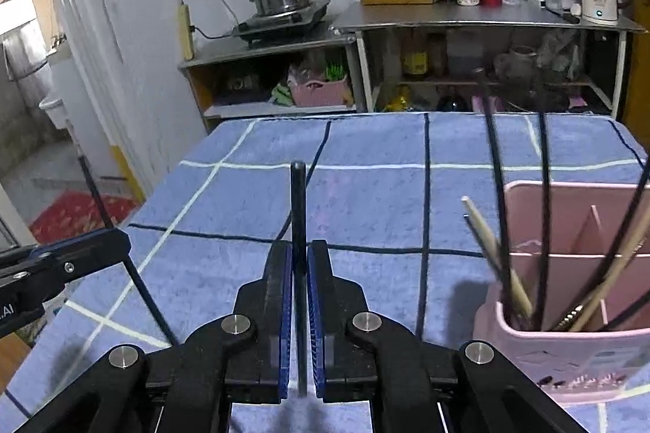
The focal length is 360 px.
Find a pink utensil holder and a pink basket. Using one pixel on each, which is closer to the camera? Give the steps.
Pink utensil holder: at (599, 208), depth ≈ 18.2 cm
Pink basket: at (315, 91), depth ≈ 133.6 cm
Compare the depths: 18.2 < 133.6
Closer to the camera: pink utensil holder
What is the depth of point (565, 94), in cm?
112.5
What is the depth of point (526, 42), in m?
1.293
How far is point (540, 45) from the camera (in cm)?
123.0
